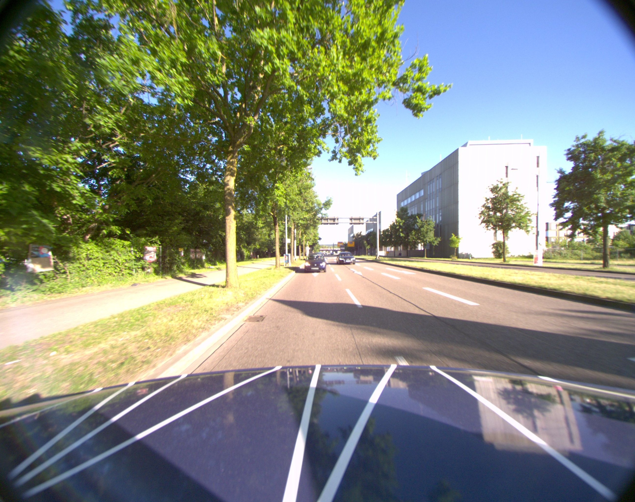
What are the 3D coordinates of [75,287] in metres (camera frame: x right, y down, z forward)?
(-8.34, 1.18, 7.65)

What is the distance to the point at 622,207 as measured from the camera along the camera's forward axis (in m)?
15.6

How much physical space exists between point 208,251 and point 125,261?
12340mm

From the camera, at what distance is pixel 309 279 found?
13.6 m

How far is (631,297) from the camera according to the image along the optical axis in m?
6.05

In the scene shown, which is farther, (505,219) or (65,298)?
(505,219)

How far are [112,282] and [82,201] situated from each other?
10.8 feet

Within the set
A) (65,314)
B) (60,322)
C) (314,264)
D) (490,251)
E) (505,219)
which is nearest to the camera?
(60,322)

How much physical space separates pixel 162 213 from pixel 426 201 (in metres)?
63.6

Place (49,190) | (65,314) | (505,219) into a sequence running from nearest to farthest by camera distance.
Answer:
(65,314), (49,190), (505,219)

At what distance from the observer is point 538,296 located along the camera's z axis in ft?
23.8

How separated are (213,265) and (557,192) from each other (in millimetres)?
33420

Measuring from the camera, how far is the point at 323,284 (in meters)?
11.5

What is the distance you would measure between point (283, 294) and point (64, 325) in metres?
5.87

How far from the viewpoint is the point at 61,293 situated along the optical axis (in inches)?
281

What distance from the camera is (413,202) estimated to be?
70.6 metres

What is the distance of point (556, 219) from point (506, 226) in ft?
16.0

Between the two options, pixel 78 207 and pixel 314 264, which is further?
pixel 314 264

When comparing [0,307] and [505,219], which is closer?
[0,307]

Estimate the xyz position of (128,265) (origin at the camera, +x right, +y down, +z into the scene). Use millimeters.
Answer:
(-8630, 521, 10108)

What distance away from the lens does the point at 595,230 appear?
19915mm

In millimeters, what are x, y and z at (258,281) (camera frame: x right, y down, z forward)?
(-3136, 1432, 11607)

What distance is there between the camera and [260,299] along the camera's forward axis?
7.56m
